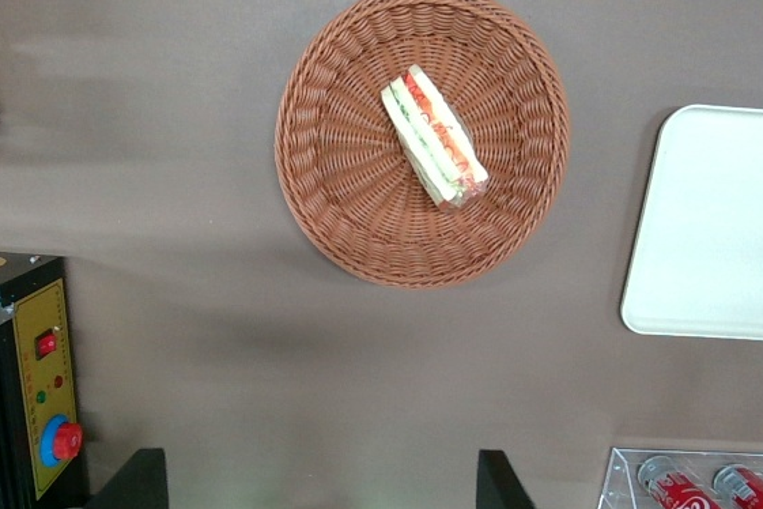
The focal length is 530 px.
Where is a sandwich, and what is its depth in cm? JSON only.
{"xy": [433, 136], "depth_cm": 48.4}
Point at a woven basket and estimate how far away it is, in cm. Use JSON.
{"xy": [333, 119], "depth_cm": 55.7}
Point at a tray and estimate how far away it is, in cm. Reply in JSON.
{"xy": [717, 226], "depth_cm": 61.1}
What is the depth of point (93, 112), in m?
0.560
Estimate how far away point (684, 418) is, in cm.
68.9
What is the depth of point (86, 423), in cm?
67.2
